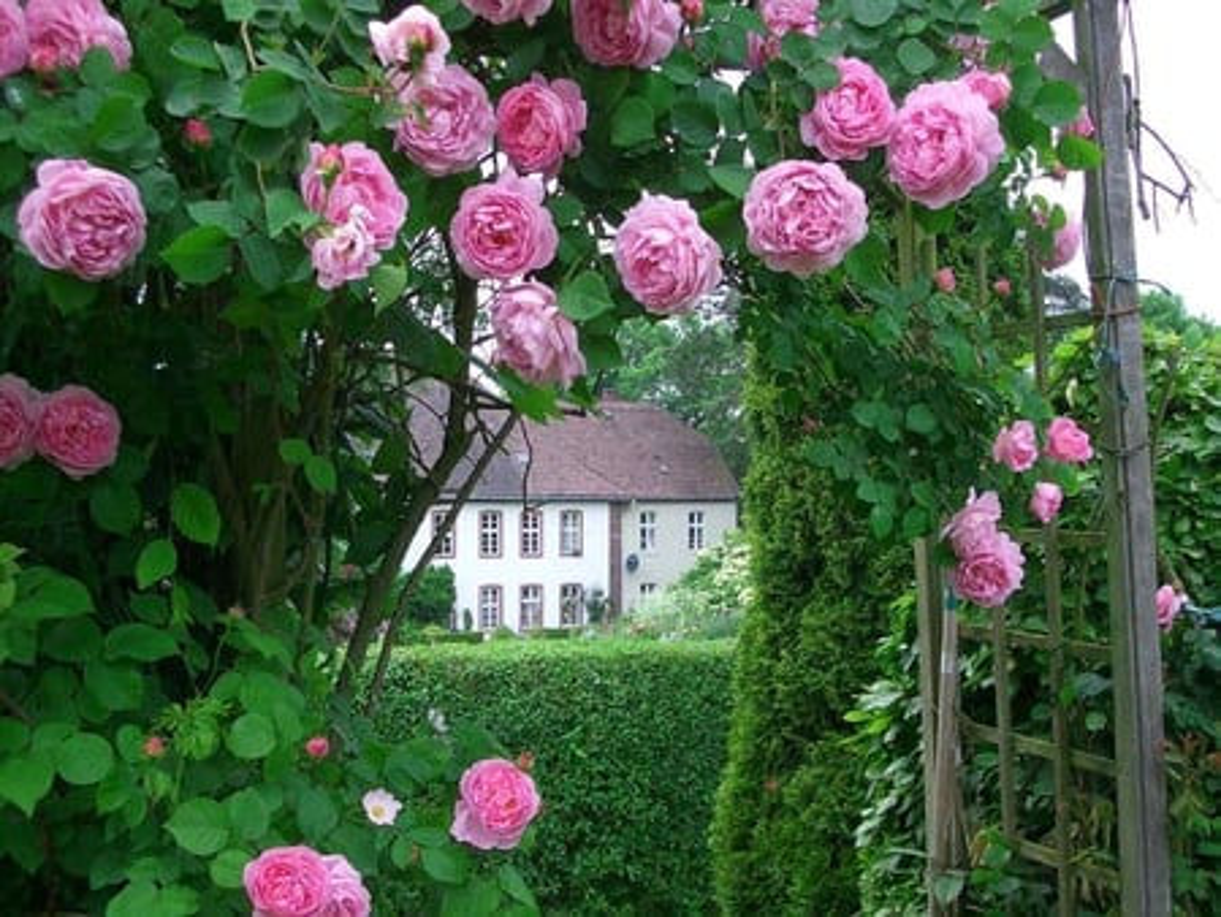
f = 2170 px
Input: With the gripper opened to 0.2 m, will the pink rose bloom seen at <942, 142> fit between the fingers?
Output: yes
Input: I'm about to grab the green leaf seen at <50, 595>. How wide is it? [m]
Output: 0.04 m
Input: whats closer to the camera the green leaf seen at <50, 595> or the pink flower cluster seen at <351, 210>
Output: the pink flower cluster
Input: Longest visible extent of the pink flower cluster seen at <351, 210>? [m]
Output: 0.09 m
